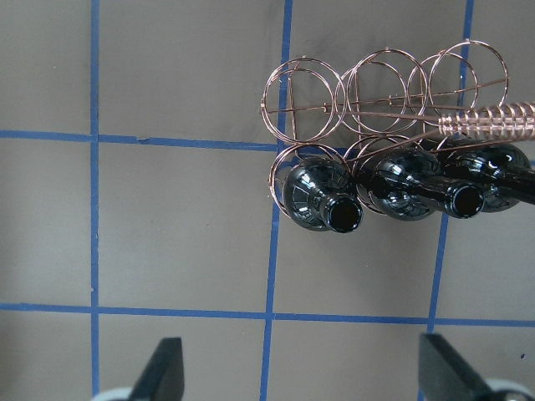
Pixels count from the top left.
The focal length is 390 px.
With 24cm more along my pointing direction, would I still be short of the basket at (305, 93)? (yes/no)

Yes

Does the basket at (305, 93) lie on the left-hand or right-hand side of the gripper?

right

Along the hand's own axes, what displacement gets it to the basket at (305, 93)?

3.4cm right / 16.6cm up / 36.2cm forward

